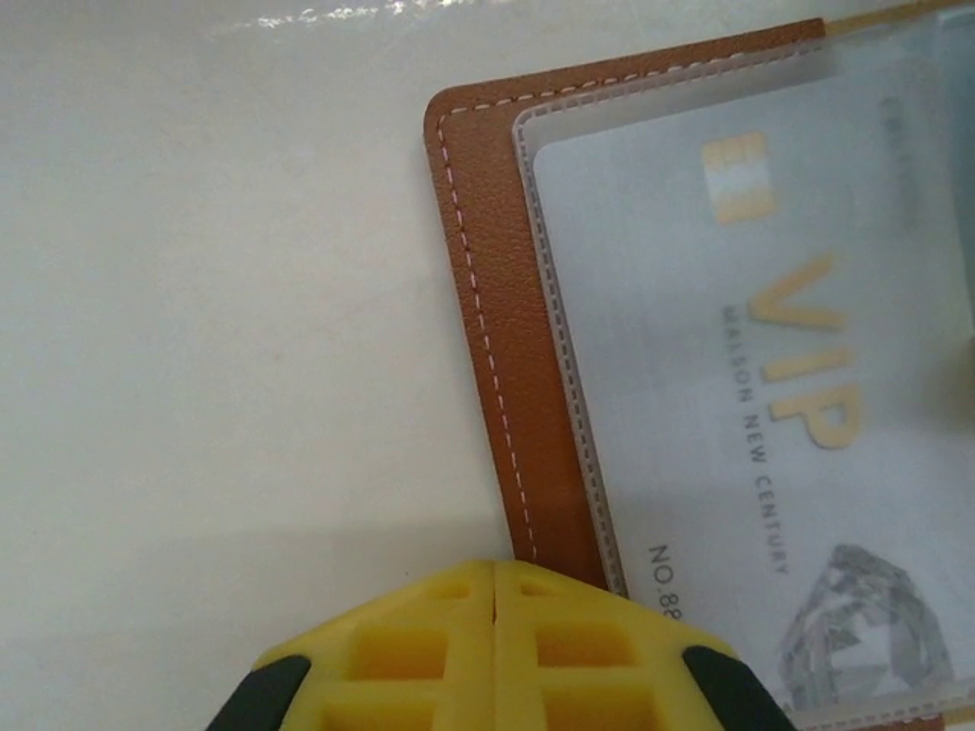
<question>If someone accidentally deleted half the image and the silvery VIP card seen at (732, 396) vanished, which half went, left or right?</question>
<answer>right</answer>
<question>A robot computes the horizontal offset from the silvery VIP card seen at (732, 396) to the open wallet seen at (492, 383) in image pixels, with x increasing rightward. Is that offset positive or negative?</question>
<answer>negative</answer>
